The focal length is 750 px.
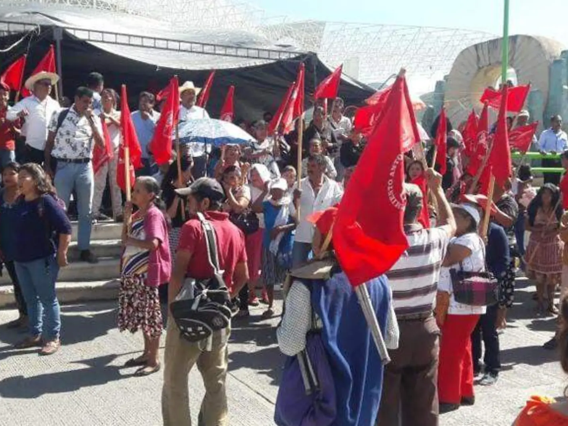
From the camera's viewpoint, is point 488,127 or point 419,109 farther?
point 419,109

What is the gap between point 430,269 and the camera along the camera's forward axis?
434 cm

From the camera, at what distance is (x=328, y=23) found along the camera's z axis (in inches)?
1892

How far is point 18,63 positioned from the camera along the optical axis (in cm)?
1021

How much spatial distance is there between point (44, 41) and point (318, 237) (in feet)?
31.1

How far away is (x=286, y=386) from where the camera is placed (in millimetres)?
3452

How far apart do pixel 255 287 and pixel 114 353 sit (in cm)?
287

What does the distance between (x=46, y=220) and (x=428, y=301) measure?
12.3 feet

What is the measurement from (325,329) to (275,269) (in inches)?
199

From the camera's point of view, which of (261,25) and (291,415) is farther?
(261,25)

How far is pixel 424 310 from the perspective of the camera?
4289 millimetres

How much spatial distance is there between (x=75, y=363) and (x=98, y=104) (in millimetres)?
4362

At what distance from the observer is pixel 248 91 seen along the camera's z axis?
49.4ft

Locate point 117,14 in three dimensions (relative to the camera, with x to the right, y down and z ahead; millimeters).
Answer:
(-3607, -4308, 16024)

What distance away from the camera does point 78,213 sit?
8.87m

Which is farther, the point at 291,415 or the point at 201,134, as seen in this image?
the point at 201,134

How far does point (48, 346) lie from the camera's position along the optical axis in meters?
6.67

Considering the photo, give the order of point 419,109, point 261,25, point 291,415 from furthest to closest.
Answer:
point 261,25 > point 419,109 > point 291,415

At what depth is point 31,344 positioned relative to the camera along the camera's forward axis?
22.4ft

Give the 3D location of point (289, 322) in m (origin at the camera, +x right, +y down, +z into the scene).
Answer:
(0.02, 0.51, 3.45)

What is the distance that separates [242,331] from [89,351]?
1649 mm

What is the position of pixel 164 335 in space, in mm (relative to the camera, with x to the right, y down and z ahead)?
(-1207, 1231, 7465)

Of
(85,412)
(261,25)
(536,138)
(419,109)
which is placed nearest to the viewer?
(85,412)
